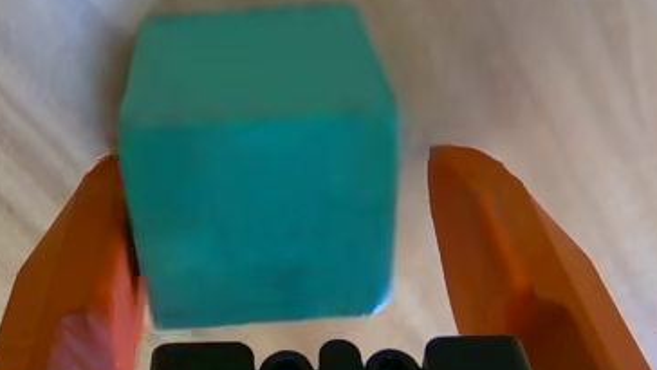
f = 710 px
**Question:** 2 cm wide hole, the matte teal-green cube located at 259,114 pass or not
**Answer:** No.

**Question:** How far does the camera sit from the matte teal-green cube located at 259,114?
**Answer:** ~10.0 cm.

